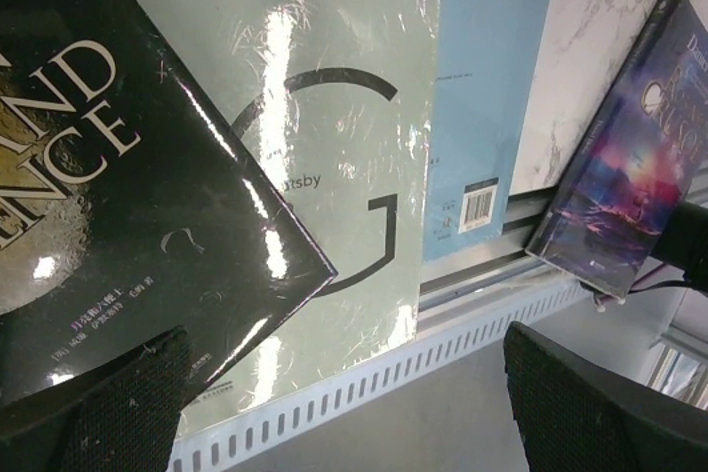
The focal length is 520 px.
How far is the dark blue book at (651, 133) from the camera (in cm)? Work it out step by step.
Actual span ≈ 21.5 cm
Edge pixels: (575, 274), (707, 32)
Span in the image = √((707 - 575)² + (274 - 32)²) = 276 px
Depth = focal length × actual span / span in the image = 520 × 21.5 / 276 = 40.5 cm
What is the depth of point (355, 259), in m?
0.254
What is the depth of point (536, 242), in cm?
41.5
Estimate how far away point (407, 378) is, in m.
0.397
